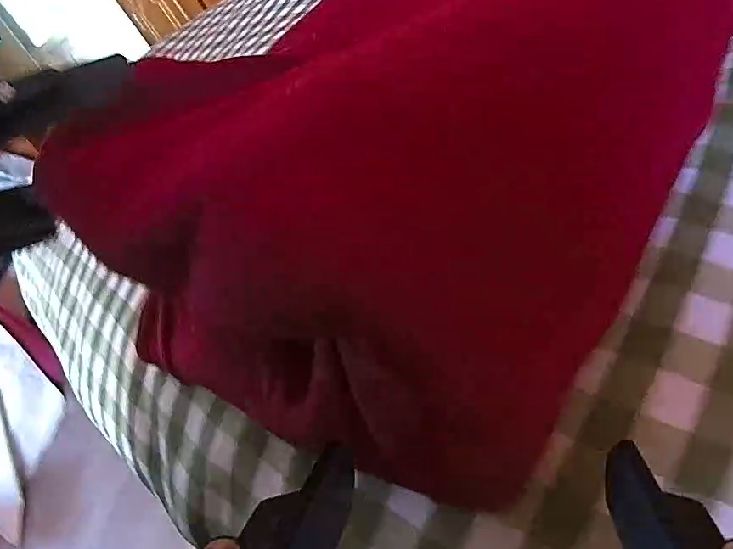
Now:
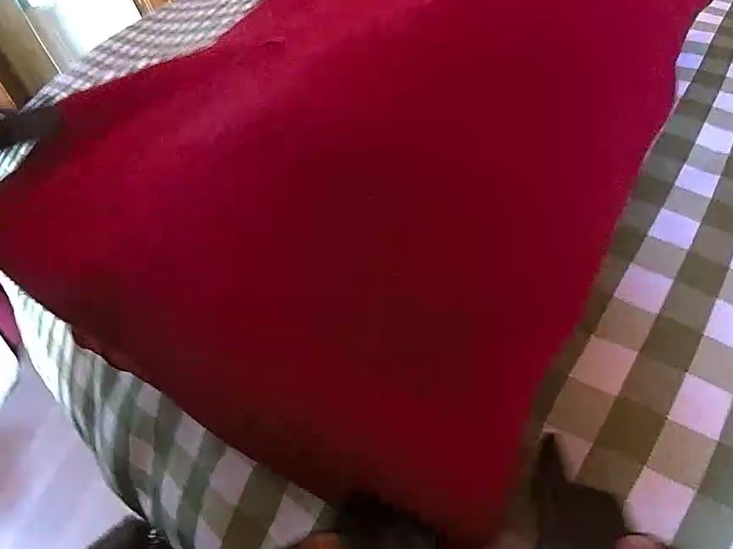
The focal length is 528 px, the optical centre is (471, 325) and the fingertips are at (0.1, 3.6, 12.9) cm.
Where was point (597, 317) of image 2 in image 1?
[649, 341]
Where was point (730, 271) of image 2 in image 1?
out of view
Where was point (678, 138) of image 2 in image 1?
[722, 152]
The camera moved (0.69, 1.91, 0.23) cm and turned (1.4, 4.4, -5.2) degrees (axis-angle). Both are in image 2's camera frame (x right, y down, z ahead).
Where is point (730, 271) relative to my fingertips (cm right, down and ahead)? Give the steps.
Match in image 1: out of view, so can't triangulate
Depth by eye: about 16.4 cm
Right of the camera: about 8.9 cm
Down from the camera: about -1.8 cm
Offset = (right, down, depth) - fingertips = (8.9, -1.8, 16.4) - (0.1, 3.6, 12.9) = (8.8, -5.4, 3.5) cm
Between the fingers? no
